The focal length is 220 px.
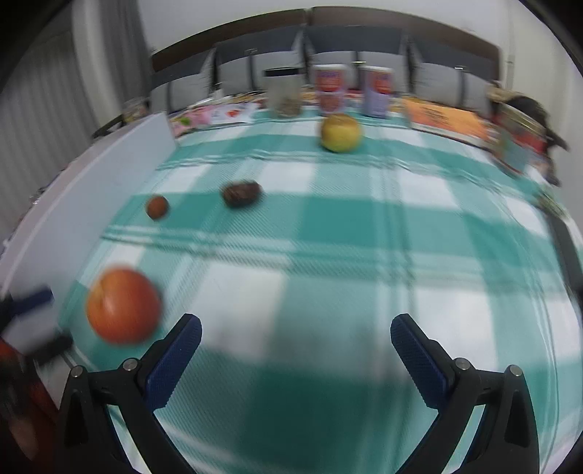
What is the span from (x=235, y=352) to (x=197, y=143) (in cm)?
42.6

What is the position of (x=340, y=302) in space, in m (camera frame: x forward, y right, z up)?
(0.155, 0.032, -0.037)

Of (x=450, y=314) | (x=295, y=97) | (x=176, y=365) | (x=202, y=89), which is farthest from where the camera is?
(x=202, y=89)

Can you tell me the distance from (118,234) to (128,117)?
1.51 metres

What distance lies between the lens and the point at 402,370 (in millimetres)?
117

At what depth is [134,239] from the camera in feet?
0.75

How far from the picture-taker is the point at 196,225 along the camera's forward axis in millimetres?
226

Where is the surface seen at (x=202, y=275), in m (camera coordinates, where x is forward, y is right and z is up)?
(0.182, -0.080, -0.022)

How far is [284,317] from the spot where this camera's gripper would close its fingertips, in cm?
2.7

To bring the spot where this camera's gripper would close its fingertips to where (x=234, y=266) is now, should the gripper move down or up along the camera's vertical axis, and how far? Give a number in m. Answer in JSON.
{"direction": "up", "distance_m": 0.023}

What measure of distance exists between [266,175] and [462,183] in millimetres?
264

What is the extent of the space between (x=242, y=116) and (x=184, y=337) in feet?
1.64

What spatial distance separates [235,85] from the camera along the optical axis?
101.7cm

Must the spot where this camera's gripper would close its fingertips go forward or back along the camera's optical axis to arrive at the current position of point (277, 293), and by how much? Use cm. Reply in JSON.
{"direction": "forward", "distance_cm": 3.6}

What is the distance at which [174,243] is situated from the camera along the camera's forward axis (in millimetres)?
212

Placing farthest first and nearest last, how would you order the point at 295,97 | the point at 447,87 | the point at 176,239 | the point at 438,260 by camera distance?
the point at 447,87
the point at 295,97
the point at 176,239
the point at 438,260

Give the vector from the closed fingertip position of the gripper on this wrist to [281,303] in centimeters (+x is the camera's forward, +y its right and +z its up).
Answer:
(3.0, -1.1, -0.2)

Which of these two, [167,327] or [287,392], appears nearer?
[287,392]

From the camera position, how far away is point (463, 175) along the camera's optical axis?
243mm

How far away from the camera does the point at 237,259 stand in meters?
0.19

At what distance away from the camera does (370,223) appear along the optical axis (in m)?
0.20

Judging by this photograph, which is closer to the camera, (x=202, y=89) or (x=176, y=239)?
(x=176, y=239)

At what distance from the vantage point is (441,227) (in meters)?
0.19

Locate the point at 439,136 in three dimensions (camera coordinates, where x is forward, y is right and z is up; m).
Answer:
(0.331, 0.284, 0.223)

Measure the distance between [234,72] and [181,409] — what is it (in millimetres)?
1459

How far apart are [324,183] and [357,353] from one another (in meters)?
0.18

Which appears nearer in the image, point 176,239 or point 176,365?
point 176,365
